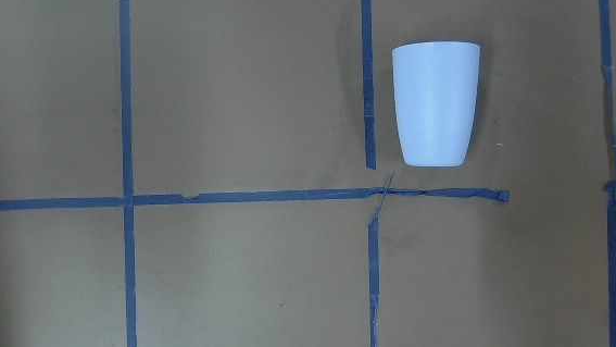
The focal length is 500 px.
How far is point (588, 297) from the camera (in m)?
0.504
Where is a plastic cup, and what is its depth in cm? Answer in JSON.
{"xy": [436, 73], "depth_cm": 43.7}
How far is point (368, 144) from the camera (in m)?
0.507
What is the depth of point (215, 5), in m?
0.507
